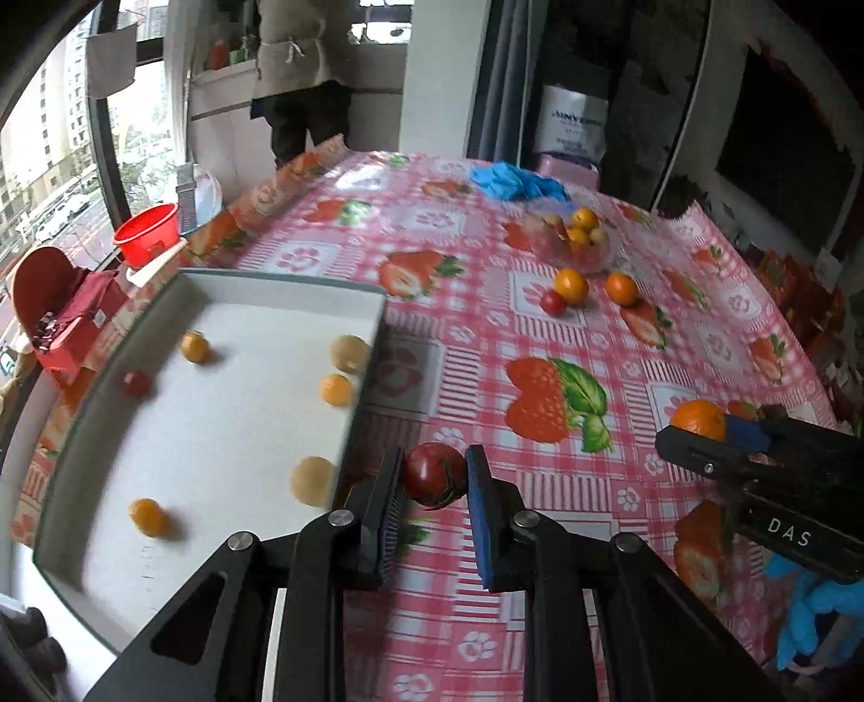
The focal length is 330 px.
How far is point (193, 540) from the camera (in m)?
0.137
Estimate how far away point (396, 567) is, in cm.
15.5
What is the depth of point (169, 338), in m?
0.225
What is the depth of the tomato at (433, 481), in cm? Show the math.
Real size ≈ 2.4 cm
Opposite edges: (433, 441), (433, 510)
Size in the image = 510 - 441 = 69 px
Depth = focal length * real size / size in the image = 330 * 2.4 / 69 = 11.5 cm
